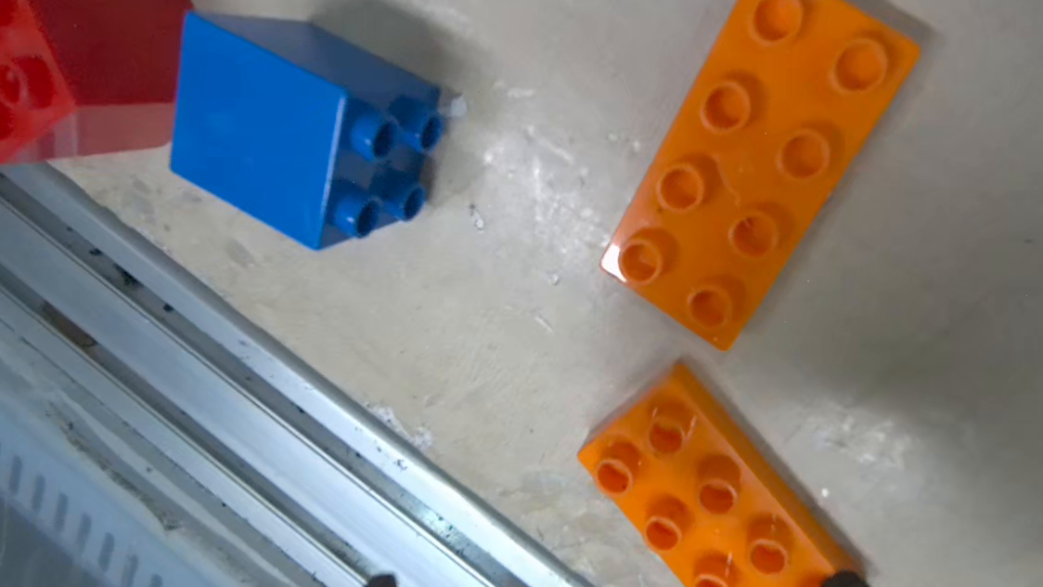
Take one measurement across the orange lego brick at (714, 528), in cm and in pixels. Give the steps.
Real span ≈ 3.3 cm
Endpoints: (669, 567), (778, 475)
Span in the image = sqrt((778 - 669)^2 + (567 - 475)^2) = 143 px
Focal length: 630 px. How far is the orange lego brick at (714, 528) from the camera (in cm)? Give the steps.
Depth = focal length * real span / span in the image = 630 * 3.3 / 143 = 14.5 cm
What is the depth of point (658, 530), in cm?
14.3
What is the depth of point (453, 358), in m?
0.160
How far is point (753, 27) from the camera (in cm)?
10.8
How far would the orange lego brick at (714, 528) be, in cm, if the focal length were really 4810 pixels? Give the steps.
Depth = focal length * real span / span in the image = 4810 * 3.3 / 143 = 111.0 cm
